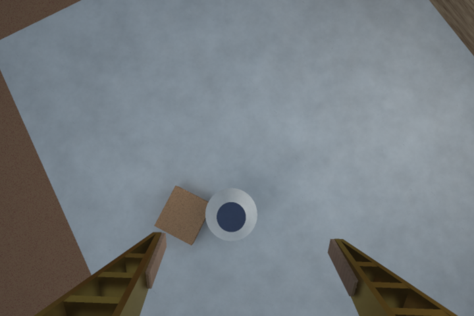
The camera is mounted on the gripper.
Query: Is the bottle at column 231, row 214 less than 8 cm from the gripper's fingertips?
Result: No.
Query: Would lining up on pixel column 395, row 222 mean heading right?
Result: Yes.
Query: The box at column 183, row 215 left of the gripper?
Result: Yes.
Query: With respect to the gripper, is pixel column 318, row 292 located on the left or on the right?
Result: Right.
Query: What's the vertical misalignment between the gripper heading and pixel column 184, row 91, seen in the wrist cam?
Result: 1.5 cm up.
